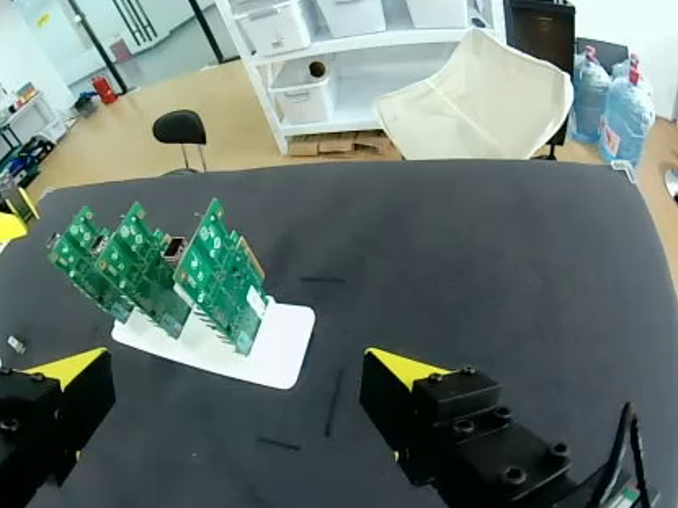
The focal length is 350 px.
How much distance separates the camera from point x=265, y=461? about 233 millimeters
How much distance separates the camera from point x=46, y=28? about 2455 millimeters
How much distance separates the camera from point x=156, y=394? about 280 millimeters
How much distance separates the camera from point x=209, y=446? about 244 millimeters
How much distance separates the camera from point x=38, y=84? about 2754 millimeters
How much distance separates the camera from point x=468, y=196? about 368 millimeters
